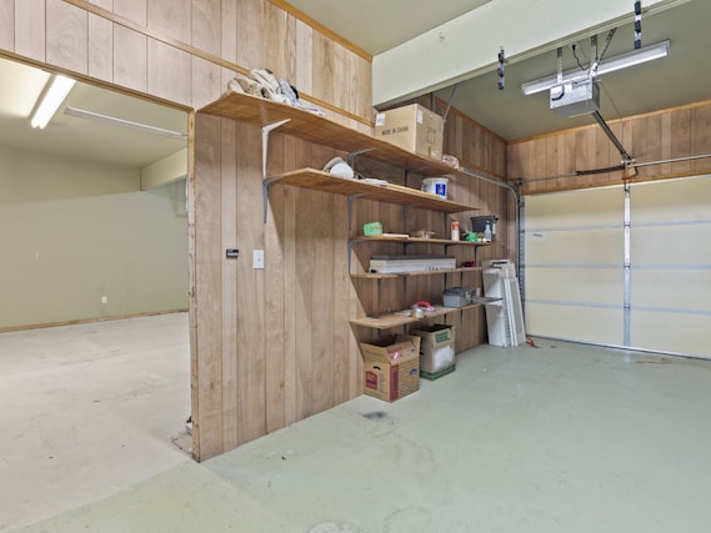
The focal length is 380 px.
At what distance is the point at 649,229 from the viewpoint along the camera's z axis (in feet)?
14.8

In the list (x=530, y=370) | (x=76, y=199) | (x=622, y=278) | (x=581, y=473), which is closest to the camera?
(x=581, y=473)

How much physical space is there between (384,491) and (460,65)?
2.74 metres

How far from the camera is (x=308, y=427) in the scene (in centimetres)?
260

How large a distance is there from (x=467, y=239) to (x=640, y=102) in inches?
97.5

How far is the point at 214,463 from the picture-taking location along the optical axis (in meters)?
2.19

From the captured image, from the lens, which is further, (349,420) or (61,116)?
(61,116)

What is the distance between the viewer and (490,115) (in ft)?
14.9

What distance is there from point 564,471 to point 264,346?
74.1 inches

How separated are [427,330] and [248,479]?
2.28m

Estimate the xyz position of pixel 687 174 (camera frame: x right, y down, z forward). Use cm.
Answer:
(385, -107, 423)

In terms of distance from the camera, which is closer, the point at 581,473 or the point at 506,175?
the point at 581,473

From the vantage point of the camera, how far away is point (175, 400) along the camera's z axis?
3234 mm

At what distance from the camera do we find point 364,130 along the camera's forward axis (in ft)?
10.3

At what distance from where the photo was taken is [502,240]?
5.45 metres

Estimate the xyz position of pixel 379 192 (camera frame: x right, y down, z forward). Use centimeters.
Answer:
(19, -56, 287)

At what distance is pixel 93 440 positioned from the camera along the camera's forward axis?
255 cm

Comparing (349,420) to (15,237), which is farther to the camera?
(15,237)

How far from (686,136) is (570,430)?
12.9 ft

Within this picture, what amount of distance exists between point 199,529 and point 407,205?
2818mm

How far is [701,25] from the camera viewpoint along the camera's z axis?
8.93 feet

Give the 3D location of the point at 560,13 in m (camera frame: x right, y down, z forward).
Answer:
(1.22, -1.50, 2.20)

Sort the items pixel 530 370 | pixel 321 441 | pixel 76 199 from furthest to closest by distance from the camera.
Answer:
1. pixel 76 199
2. pixel 530 370
3. pixel 321 441
